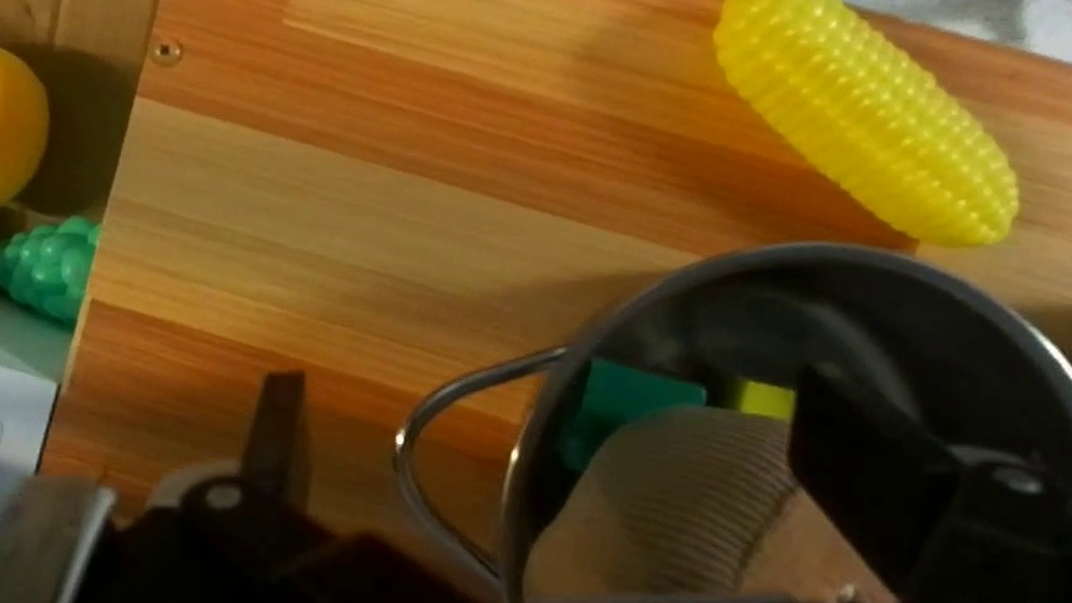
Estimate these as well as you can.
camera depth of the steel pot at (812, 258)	0.204 m
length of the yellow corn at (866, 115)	0.093 m
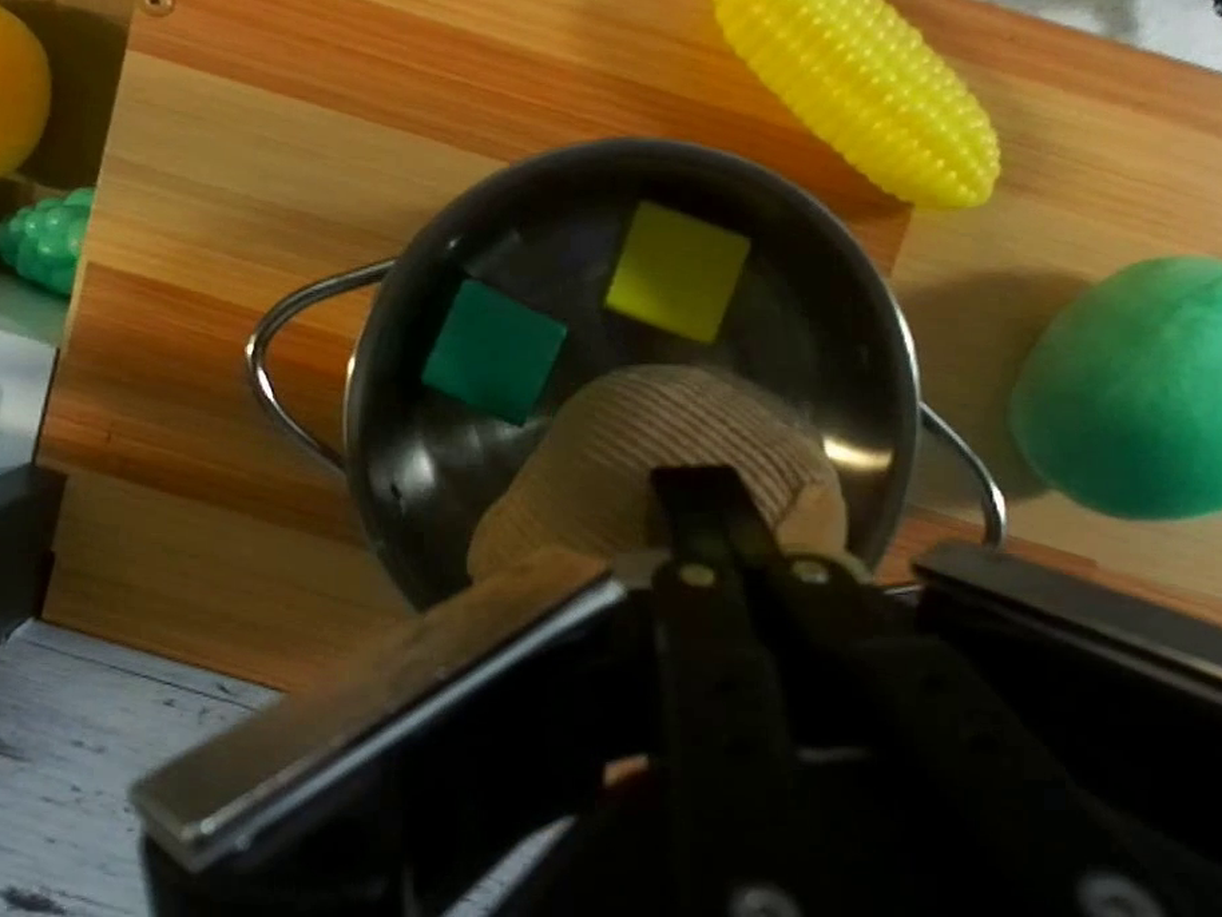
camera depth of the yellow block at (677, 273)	0.233 m
